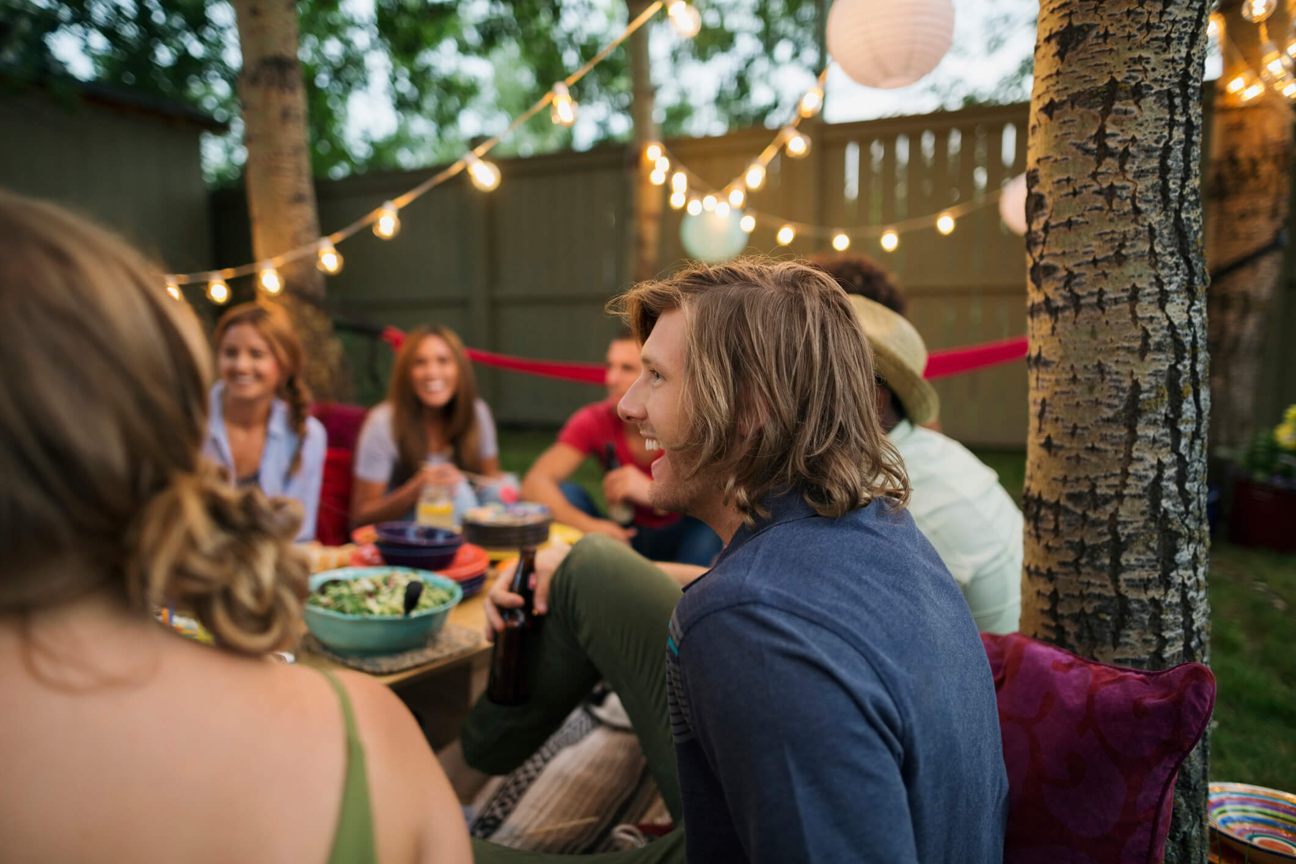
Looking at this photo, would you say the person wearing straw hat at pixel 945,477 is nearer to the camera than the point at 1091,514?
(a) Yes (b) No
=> (b)
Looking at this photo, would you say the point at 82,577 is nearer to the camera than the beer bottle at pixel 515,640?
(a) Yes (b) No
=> (a)
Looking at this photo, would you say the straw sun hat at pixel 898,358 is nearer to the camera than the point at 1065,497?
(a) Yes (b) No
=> (b)
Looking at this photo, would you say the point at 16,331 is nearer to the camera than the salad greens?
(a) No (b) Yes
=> (b)
